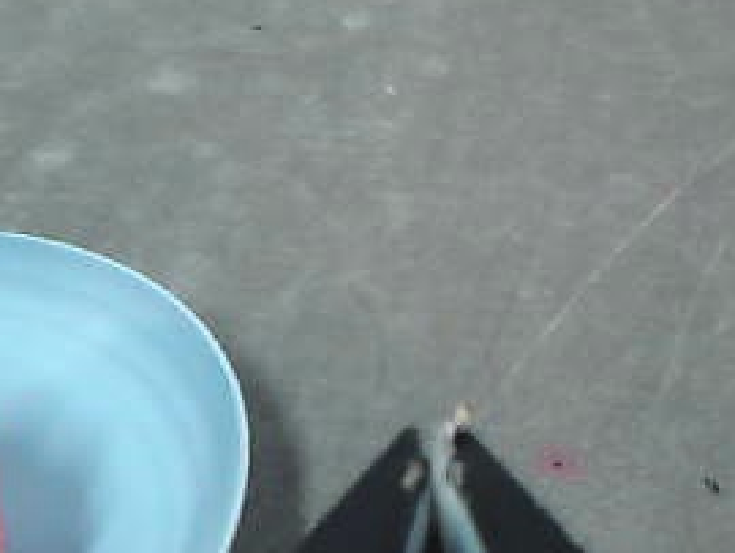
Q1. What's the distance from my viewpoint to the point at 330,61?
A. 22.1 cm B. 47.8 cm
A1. B.

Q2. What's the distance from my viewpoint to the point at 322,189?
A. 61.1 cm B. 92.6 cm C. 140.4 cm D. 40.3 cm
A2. D.

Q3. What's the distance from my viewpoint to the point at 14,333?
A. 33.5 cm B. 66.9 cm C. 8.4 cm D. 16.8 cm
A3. A.

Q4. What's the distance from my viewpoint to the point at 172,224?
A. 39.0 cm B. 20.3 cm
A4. A.

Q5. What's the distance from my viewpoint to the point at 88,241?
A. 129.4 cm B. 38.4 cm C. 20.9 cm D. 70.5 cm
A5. B.

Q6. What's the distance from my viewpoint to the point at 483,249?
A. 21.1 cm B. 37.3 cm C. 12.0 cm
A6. B.

